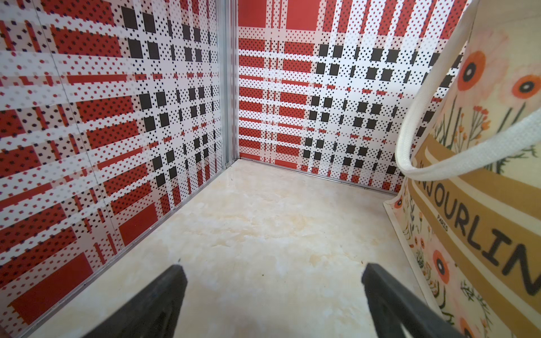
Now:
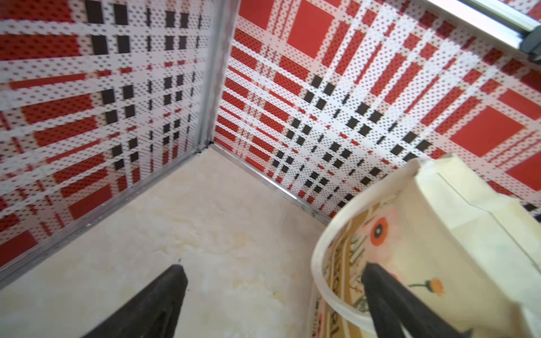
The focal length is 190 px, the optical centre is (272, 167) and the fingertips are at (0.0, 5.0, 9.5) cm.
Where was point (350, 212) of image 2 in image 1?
[415, 119]
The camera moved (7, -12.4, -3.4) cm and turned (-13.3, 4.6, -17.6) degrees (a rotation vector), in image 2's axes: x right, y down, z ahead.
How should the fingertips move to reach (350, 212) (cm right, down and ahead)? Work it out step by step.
Match in image 1: (415, 119)
Lens distortion: small
Corrected for the turn = (415, 119) rotated by (13.3, -4.6, 17.6) degrees = (414, 119)
Disparity in y = 119 - 212 = -93 px
Pixels from centre = 119 - 167 = -48 px
Depth = (focal length * move down - pixels from centre * move ahead) / disparity = (190 * (-12.4) - (-48) * (-3.4)) / (-93) = (-2356 - 163.2) / (-93) = -2519.2 / (-93) = 27.1 cm
Right of the camera ≈ 11.1 cm
Down from the camera ≈ 6.0 cm
Offset = (right, down, depth) - fingertips = (11.1, 6.0, 27.1) - (0.0, 5.0, 9.5) = (11.1, 1.0, 17.6) cm
Is that point where the fingertips would close? no
